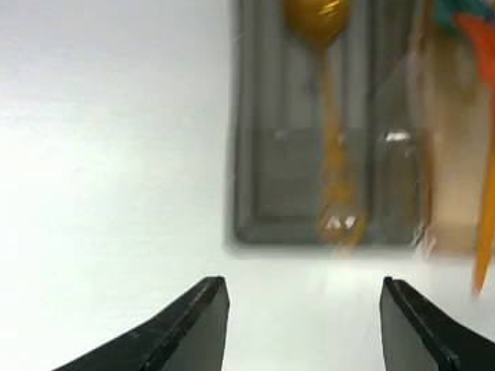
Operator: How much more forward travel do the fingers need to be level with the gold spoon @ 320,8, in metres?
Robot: 0.164 metres.
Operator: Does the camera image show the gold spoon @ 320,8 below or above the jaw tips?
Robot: Above.
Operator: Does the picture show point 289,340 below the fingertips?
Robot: Yes.
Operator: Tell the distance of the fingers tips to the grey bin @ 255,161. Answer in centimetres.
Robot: 14.1 centimetres.
